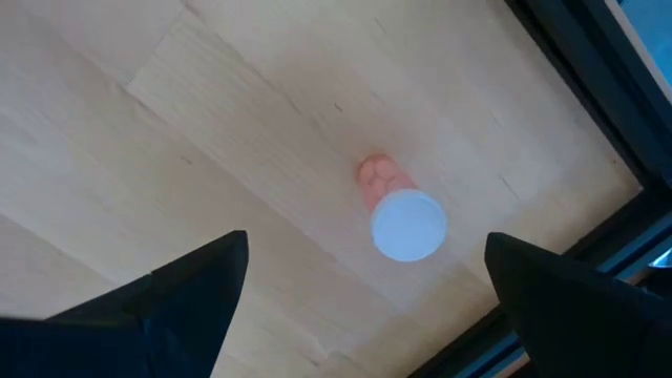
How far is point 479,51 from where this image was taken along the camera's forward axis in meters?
0.157

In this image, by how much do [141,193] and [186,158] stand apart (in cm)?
3.1

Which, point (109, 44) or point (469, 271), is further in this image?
point (469, 271)

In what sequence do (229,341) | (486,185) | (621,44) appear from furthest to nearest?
(229,341) → (486,185) → (621,44)

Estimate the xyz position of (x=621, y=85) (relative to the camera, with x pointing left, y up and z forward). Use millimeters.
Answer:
(-126, 46, 151)

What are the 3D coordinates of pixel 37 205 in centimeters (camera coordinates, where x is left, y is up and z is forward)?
(15.0, -0.9, 17.0)

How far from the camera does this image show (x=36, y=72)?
0.149m

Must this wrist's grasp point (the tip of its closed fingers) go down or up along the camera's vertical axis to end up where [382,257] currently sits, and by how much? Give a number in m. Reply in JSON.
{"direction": "down", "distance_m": 0.021}

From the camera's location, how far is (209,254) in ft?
0.281

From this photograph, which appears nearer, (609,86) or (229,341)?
(609,86)

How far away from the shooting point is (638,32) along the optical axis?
15.4 cm

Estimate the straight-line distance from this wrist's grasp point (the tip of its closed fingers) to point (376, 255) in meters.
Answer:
0.086

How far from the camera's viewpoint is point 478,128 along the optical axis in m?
0.170

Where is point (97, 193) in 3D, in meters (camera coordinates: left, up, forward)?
(0.120, -0.003, 0.169)

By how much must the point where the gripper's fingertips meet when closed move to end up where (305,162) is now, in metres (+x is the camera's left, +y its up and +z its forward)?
(0.026, 0.031, 0.061)

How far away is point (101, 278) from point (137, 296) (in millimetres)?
156

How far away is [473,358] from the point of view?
203 millimetres

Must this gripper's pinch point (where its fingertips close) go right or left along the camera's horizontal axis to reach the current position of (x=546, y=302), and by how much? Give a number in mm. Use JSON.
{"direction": "right", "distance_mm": 39}

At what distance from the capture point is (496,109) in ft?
0.548

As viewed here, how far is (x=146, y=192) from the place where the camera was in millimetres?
171

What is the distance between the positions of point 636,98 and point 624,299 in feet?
0.444

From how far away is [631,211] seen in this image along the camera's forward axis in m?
0.185

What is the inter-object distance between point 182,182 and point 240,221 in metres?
0.035

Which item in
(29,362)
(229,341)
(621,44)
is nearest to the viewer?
(29,362)

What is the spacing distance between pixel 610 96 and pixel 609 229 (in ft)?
0.254

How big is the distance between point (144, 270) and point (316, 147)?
0.384 ft
